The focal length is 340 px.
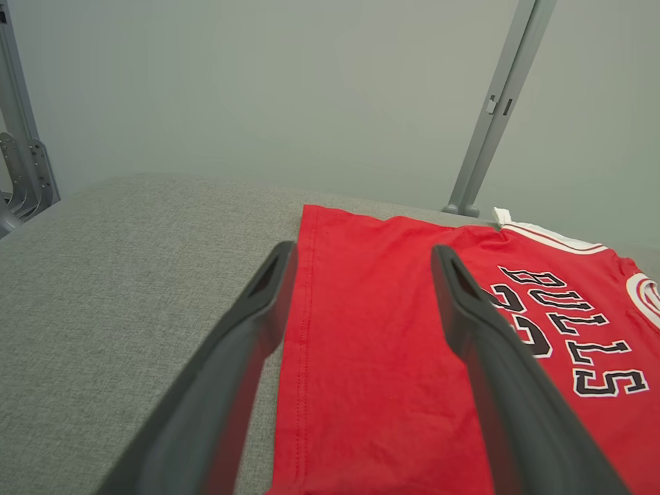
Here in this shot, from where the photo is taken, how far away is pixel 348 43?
24.89 inches

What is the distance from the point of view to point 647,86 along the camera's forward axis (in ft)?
2.101

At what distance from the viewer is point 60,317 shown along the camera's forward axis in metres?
0.237

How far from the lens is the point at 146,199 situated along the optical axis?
0.379 meters

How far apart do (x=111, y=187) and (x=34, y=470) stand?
1.020 ft

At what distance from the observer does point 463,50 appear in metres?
0.631

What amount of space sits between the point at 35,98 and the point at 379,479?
0.907 metres

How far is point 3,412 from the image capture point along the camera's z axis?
183 millimetres

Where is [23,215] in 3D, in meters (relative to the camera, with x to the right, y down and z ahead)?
(-0.647, -0.068, 0.732)

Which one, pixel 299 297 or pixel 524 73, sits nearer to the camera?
pixel 299 297

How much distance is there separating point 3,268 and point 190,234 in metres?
0.139

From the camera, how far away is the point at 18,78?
65.3 cm

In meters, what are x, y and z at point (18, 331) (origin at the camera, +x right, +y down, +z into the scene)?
(-0.200, 0.054, 0.224)

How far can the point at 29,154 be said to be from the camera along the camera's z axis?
0.712 meters

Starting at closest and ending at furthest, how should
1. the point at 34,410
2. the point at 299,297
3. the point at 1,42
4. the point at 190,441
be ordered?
1. the point at 190,441
2. the point at 34,410
3. the point at 299,297
4. the point at 1,42

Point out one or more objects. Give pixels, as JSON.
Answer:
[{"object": "number", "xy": [532, 342]}]

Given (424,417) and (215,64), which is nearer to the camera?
(424,417)

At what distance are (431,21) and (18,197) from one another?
36.38 inches
